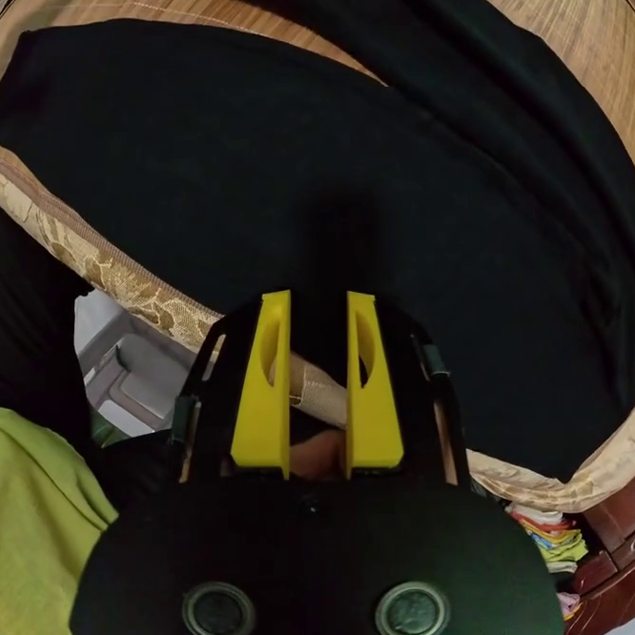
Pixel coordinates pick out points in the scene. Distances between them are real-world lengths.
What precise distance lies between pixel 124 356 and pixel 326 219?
1.182 meters

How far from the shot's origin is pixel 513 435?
277mm

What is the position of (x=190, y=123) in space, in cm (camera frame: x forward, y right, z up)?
(14.5, -9.2, 13.6)

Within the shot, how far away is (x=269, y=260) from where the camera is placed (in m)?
0.187

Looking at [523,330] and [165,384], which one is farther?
[165,384]

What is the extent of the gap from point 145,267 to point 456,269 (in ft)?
0.826

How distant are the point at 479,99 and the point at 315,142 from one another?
0.435 ft

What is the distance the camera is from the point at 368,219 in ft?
0.576

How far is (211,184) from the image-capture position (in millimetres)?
164

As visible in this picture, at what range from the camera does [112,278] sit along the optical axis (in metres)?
0.198

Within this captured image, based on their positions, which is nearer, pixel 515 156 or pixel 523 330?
pixel 515 156

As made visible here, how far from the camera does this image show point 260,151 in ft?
0.512

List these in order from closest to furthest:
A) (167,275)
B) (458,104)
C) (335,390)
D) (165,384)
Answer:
(458,104), (167,275), (335,390), (165,384)

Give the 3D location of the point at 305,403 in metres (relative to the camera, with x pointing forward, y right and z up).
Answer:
(0.258, -0.012, -0.086)

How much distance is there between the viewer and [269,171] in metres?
0.162

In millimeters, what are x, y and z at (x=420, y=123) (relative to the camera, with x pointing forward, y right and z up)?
(148, 73, 136)

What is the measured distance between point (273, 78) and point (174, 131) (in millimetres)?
80

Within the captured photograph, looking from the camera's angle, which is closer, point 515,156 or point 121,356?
point 515,156

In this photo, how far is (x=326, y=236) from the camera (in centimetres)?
18.0

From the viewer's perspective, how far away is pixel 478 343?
0.711 ft

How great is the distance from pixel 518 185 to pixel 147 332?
916 mm

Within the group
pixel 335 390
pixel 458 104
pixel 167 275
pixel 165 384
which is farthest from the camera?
pixel 165 384

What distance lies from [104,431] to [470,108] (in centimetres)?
77.4
